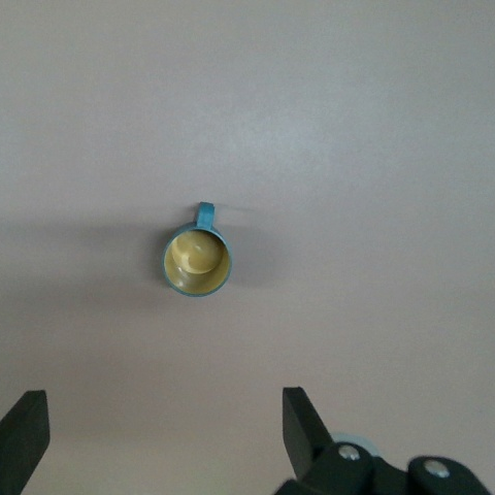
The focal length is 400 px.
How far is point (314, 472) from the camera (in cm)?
10.1
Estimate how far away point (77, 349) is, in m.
0.58
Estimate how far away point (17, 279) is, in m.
0.57
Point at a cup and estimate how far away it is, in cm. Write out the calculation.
Location: (196, 262)
Endpoints: (173, 288), (220, 234)
Size in pixels = √((220 − 173)² + (288 − 234)²) = 72 px
Physical size ≈ 9.7 cm
Depth = focal length × physical size / size in pixels = 400 × 9.7 / 72 = 53.9 cm
